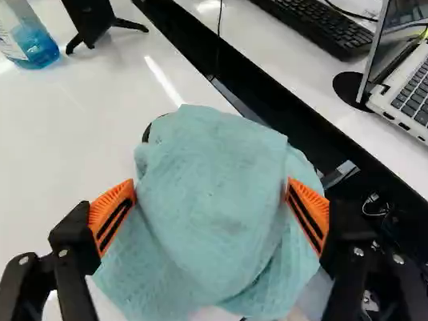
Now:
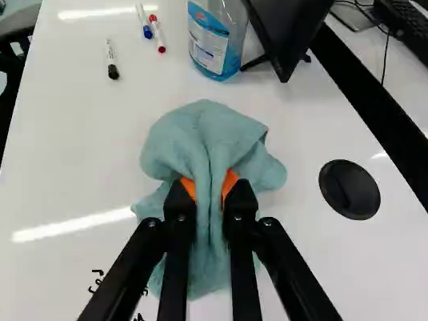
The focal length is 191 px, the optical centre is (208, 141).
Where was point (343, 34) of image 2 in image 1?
[184, 1]
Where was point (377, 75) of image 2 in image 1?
[214, 28]
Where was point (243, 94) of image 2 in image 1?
[65, 75]
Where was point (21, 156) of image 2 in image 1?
out of view
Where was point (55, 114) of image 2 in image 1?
out of view
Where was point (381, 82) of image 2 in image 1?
[217, 33]
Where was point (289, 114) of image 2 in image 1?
[116, 82]
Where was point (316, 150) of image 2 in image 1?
[142, 111]
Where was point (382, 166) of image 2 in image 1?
[215, 108]
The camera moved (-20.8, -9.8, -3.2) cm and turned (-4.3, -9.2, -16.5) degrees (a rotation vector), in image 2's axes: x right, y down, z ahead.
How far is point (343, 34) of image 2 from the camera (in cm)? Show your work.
Match in image 1: (184, 1)
Lens distortion: small
With the camera's turn undone = (184, 1) rotated by (4.3, 9.2, 16.5) degrees = (260, -20)
Shift in x = 260 - 343 = -83 px
Pixels from centre = 260 - 208 = 52 px
Depth = (focal length * move right - pixels from centre * move ahead) / shift = (191 * (-20.8) - 52 * (-3.2)) / (-83) = (-3972.8 - (-166.4)) / (-83) = -3806.4 / (-83) = 45.9 cm
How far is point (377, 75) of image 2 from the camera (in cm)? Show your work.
Match in image 1: (214, 28)
Lens distortion: small
With the camera's turn undone = (214, 28) rotated by (4.3, 9.2, 16.5) degrees = (283, 15)
Shift in x = 283 - 377 = -94 px
Pixels from centre = 283 - 208 = 75 px
Depth = (focal length * move right - pixels from centre * move ahead) / shift = (191 * (-20.8) - 75 * (-3.2)) / (-94) = (-3972.8 - (-240)) / (-94) = -3732.8 / (-94) = 39.7 cm
